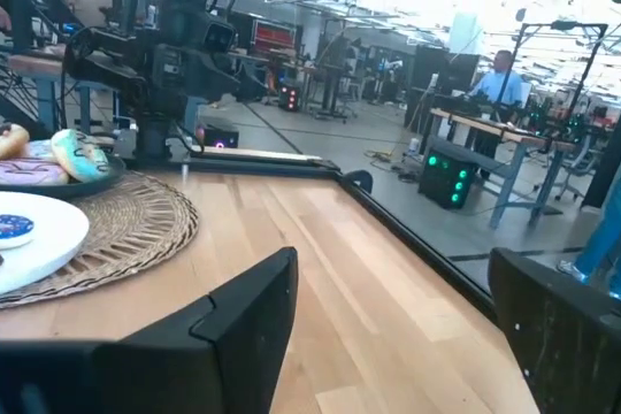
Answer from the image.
how much further does the gripper need to advance to be level with the dark sprinkled donut at (5, 225)
[centimetres]
Approx. 24.1 centimetres
how much do we shift the wrist sideways to center the fingers on the dark sprinkled donut at (5, 225)
[centimetres]
35.6 centimetres to the left
